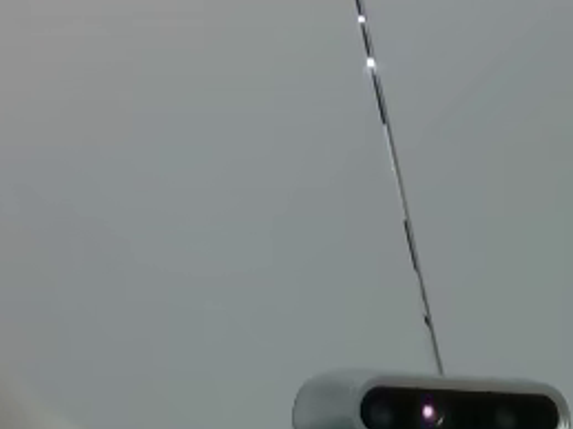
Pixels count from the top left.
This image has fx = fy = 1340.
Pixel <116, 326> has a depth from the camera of eighty-four centimetres.
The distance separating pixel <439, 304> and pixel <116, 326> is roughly twenty centimetres.
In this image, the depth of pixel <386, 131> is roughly eighty-six centimetres.
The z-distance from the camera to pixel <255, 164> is eighty-five centimetres.
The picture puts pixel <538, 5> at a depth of eighty-seven centimetres.
